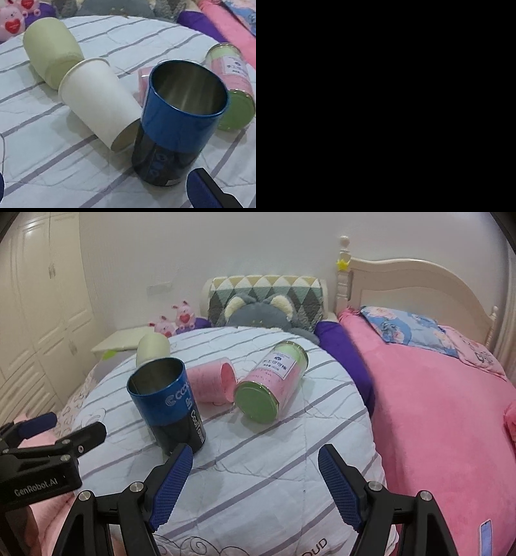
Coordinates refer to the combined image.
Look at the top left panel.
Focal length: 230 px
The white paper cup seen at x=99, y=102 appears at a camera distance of twenty-three centimetres.
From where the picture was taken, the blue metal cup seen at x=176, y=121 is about sixteen centimetres away.
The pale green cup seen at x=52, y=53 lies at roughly twenty-nine centimetres from the camera.
